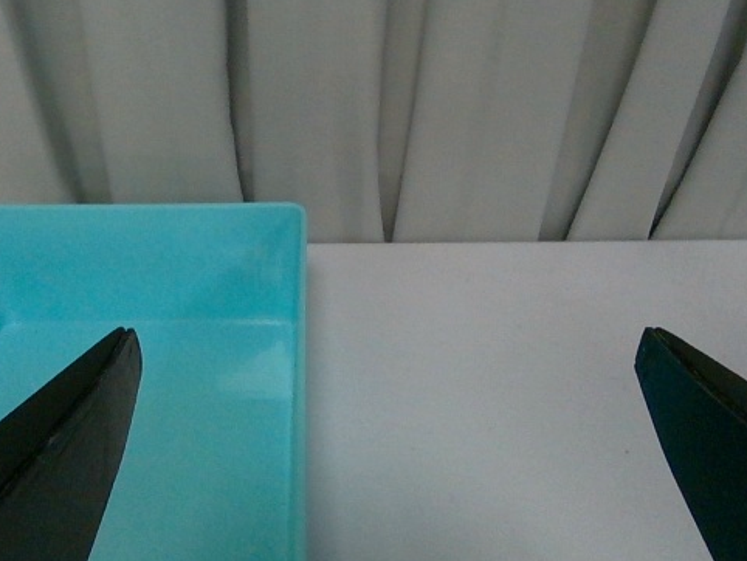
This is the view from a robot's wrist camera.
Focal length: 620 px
Operator: Does reaching the teal bin at pixel (11, 290) mean moving the hand left or right?
1) right
2) left
Robot: 2) left
Operator: In the direction the fingers point, how far is the teal bin at pixel (11, 290) ahead of the jaws?
1) 119.1 cm
2) 58.1 cm
3) 13.8 cm
4) 28.4 cm
Robot: 4) 28.4 cm
